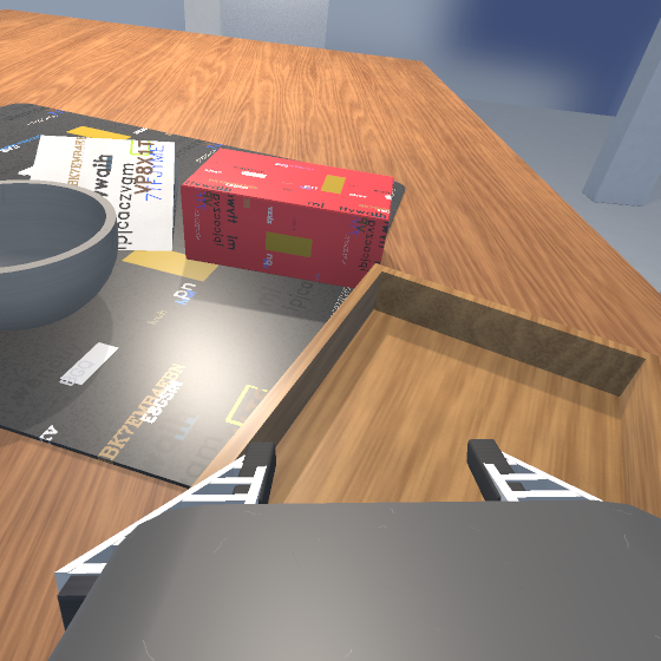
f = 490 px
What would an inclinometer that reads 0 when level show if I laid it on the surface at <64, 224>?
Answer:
70°.
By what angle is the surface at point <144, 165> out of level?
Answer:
19°.
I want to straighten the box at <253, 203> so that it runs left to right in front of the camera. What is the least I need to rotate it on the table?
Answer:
8°.
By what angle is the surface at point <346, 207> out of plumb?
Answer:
89°.
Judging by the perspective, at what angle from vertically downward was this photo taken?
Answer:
52°.
